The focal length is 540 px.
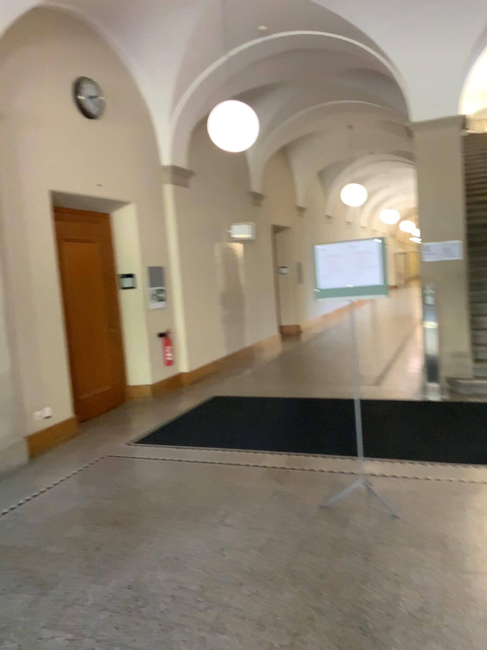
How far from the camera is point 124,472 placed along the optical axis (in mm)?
4574

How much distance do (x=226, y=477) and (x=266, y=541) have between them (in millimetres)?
1090

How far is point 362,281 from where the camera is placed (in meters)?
3.61

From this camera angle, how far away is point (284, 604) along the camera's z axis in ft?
8.75

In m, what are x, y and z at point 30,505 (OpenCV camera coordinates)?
(-1.58, 1.40, 4.05)

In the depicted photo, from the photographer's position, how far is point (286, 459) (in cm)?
462

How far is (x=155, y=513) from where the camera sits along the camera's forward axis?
3.77m

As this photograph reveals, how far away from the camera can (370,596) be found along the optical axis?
8.77ft

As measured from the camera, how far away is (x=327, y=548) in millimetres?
3141

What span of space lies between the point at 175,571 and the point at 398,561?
1228 mm

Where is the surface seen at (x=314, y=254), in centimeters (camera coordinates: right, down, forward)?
(49, -43, 367)

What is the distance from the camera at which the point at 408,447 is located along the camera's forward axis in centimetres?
467

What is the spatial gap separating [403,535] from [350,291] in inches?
61.1

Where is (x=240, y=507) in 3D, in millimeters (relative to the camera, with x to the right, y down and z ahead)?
(-10, 1312, 3756)

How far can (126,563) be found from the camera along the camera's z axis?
3133 mm
